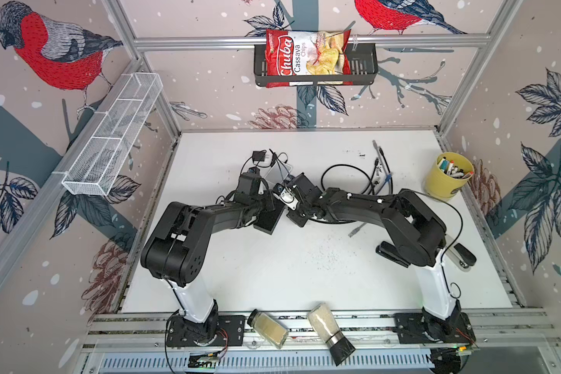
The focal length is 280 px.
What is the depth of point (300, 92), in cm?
116.6
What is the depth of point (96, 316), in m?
0.778
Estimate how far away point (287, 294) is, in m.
0.806
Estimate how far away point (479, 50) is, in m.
0.990
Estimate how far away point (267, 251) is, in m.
0.909
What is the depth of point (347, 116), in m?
1.259
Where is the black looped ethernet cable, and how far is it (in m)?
(345, 165), 1.118 m
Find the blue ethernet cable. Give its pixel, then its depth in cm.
(388, 177), 106.7 cm
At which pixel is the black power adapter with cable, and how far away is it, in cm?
(257, 155), 113.2 cm
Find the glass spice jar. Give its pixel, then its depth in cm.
(274, 332), 70.8 cm
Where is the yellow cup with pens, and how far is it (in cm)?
(450, 172), 94.0 cm
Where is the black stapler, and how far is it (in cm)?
(389, 251), 85.6 cm
